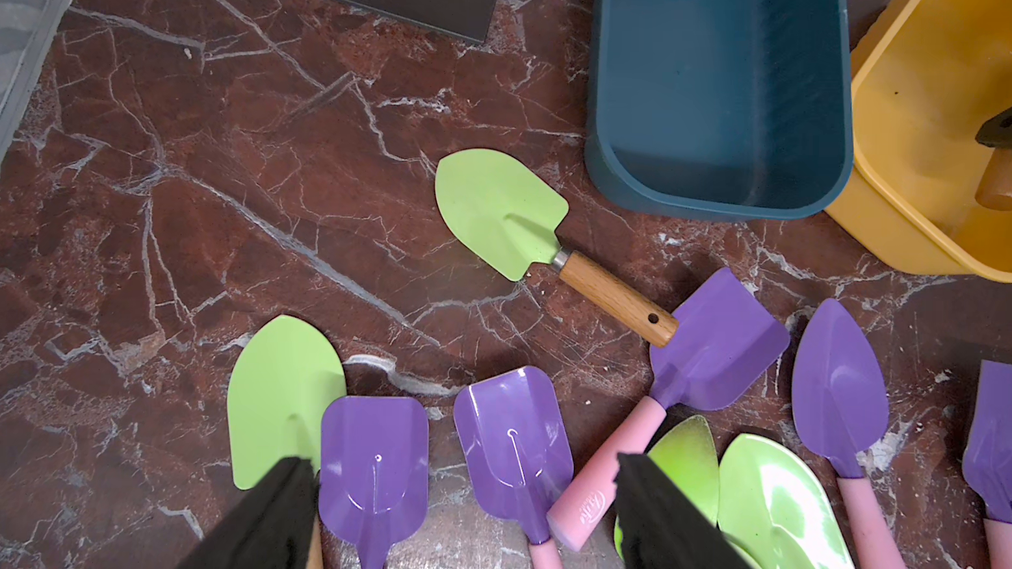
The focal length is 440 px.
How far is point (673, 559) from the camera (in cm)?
6.9
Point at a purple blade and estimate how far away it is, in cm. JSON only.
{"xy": [719, 341], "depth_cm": 30.9}
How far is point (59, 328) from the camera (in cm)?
29.1
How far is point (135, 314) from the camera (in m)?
0.296
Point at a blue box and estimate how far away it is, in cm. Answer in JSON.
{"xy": [713, 46], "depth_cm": 35.8}
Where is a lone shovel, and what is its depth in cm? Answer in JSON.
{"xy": [498, 212], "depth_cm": 32.2}
